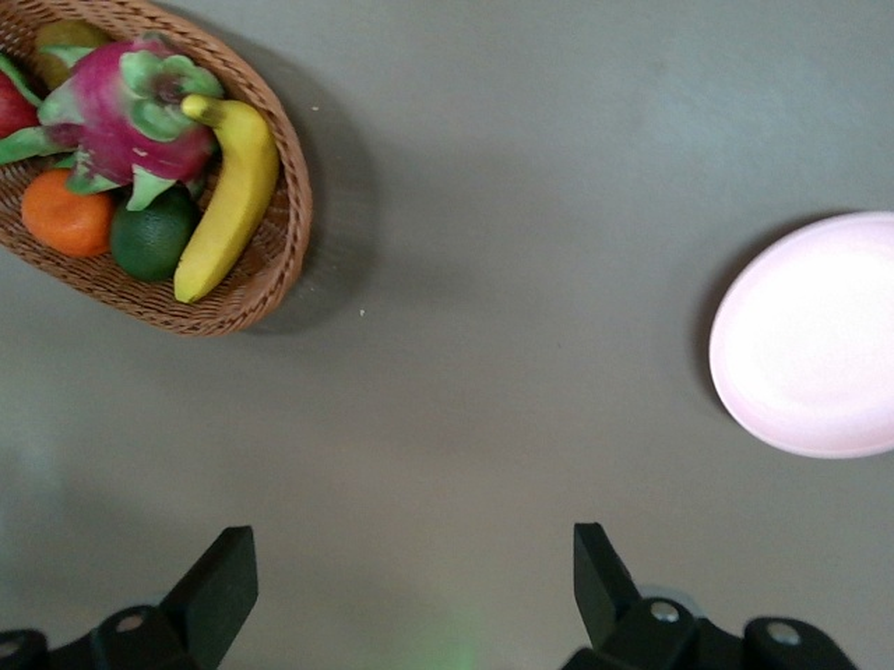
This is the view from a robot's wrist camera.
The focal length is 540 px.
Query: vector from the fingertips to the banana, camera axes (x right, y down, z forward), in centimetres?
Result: (-14.2, -18.7, 24.6)
